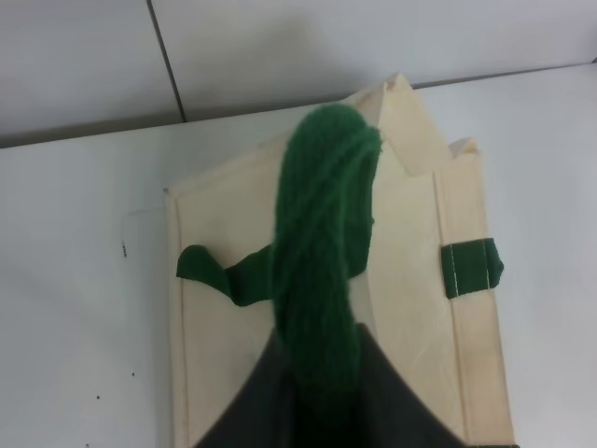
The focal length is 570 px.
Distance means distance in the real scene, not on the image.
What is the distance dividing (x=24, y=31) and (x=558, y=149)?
493 millimetres

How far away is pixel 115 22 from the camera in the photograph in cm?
48.1

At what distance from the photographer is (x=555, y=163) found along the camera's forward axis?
1.803ft

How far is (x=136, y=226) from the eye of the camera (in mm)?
523

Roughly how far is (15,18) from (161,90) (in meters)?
0.148

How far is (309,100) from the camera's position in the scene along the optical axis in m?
0.622

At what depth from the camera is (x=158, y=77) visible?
1.823ft

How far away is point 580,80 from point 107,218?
1.584 ft

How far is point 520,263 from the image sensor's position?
52.0 cm

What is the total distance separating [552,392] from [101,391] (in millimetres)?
382

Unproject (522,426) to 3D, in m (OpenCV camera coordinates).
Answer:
(0.189, 0.172, 0.480)

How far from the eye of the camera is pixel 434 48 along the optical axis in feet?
1.846

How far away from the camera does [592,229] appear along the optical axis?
20.94 inches

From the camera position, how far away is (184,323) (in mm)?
484

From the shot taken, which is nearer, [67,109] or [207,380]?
[207,380]

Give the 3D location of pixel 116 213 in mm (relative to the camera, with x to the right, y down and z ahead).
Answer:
(-168, -7, 527)

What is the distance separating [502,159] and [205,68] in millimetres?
299

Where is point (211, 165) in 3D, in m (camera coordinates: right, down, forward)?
(-0.083, -0.053, 0.543)

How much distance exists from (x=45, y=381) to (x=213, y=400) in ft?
0.488
